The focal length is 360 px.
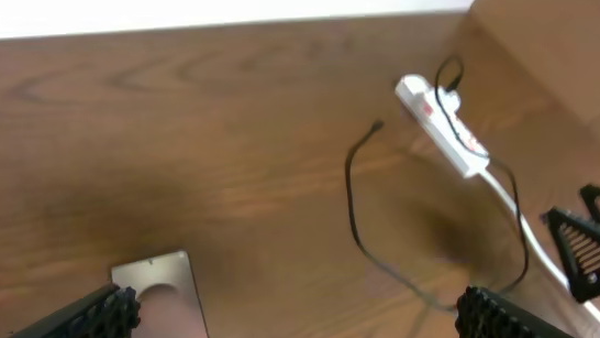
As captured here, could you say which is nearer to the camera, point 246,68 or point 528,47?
point 246,68

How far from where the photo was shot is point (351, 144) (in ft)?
1.786

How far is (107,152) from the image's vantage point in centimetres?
41.8

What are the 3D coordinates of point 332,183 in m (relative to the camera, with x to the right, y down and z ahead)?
(0.044, 0.020, 0.493)

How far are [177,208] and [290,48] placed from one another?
0.365 metres

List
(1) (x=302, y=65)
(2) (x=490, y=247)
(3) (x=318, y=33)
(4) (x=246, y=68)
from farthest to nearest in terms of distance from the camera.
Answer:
(3) (x=318, y=33), (1) (x=302, y=65), (4) (x=246, y=68), (2) (x=490, y=247)

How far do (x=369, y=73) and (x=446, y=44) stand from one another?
271 mm

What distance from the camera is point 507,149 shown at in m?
0.658

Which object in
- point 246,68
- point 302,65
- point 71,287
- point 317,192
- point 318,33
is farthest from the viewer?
point 318,33

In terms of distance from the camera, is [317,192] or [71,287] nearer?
[71,287]

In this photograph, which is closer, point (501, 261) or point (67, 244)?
point (67, 244)

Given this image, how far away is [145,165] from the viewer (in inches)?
16.68

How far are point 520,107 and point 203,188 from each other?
684 millimetres

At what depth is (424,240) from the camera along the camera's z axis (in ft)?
1.587

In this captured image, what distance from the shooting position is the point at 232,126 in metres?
0.497

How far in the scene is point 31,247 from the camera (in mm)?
339

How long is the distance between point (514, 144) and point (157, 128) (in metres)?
0.627

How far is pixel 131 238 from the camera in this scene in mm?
372

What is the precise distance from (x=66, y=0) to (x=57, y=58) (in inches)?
2.98

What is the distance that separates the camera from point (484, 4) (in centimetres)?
91.3

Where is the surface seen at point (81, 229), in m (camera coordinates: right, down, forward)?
(-0.225, 0.062, 0.362)

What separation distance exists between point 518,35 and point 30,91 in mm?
984

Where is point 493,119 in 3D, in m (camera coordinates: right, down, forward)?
(0.380, -0.097, 0.703)
